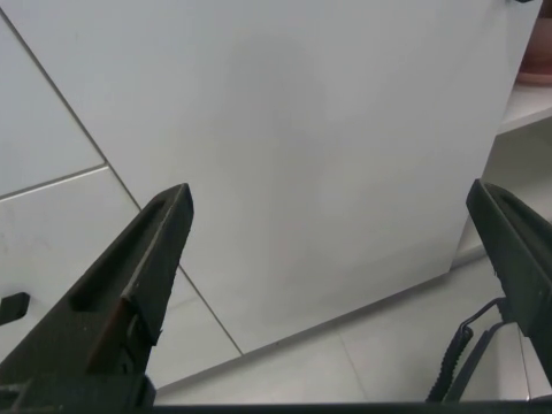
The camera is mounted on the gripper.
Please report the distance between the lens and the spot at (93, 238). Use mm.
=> 328 mm.
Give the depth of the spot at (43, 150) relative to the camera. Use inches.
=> 10.2 in.
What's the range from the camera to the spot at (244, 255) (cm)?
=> 40.7 cm.
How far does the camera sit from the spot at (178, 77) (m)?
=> 0.249 m.
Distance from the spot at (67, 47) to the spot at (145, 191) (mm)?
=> 118 mm.
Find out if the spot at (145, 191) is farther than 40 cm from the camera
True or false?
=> False.
